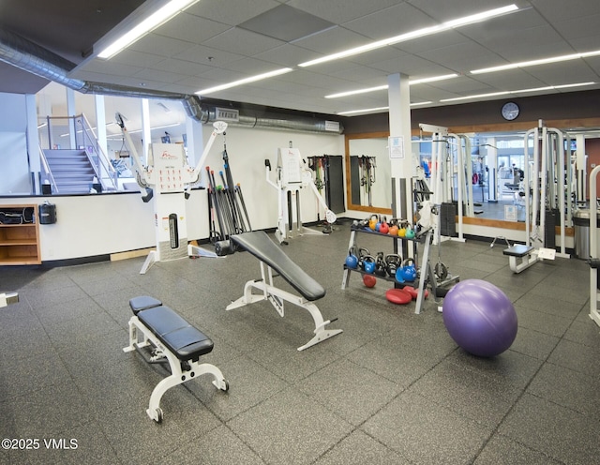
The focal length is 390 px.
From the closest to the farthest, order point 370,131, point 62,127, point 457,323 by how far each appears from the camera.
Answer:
point 457,323, point 370,131, point 62,127

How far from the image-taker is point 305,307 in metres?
3.17

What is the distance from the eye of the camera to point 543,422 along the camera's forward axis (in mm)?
2107

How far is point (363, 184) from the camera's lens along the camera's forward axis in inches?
379

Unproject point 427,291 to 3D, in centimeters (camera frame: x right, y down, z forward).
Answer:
(136, 63, 421)

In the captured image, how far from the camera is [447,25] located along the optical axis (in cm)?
333

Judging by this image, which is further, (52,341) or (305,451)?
(52,341)

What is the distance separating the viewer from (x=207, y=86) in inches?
221

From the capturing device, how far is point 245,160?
7.85 meters

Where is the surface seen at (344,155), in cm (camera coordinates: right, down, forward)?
(110, -191, 970)

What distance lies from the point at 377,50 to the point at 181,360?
343cm

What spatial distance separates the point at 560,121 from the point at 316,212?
5.11m

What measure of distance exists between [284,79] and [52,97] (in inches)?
401

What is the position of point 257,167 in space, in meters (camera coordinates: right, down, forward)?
(-0.88, -1.34, 8.06)

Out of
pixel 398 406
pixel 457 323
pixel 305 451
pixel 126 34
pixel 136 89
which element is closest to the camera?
pixel 305 451

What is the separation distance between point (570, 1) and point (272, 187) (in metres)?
6.08

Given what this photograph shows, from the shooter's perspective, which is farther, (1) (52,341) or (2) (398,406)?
(1) (52,341)

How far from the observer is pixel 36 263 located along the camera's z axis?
5.74 m

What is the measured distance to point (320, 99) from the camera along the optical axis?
6770 millimetres

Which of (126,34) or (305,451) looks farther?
(126,34)

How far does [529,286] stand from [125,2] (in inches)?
217

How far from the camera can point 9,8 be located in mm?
4277

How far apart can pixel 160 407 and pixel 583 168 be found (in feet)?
27.1
